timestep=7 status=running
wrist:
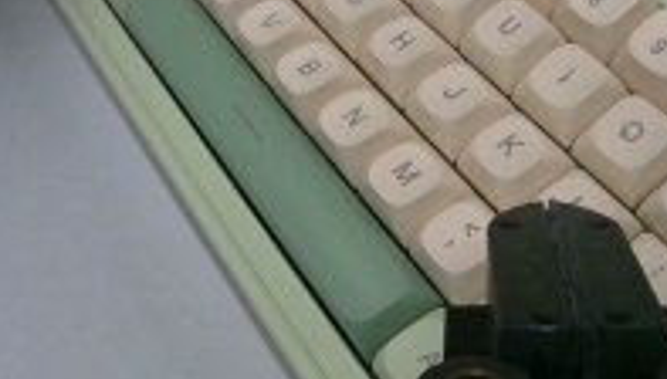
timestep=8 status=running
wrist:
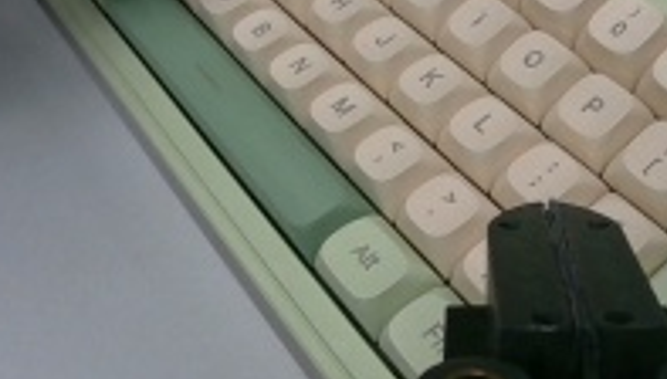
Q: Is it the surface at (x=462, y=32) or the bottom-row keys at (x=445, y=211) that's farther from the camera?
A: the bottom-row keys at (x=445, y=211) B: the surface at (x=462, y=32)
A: B
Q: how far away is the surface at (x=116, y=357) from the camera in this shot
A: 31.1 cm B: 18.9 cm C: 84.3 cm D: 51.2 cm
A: B
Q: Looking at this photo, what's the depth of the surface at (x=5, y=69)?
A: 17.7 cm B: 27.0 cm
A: B
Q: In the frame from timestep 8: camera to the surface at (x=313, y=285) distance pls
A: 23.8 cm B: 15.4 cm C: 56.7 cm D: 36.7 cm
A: B
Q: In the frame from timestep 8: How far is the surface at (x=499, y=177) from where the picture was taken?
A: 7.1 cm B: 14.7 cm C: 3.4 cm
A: B
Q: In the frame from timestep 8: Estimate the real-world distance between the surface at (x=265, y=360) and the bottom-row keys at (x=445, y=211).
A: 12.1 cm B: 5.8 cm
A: B
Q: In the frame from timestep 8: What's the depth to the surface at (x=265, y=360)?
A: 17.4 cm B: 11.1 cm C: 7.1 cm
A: A
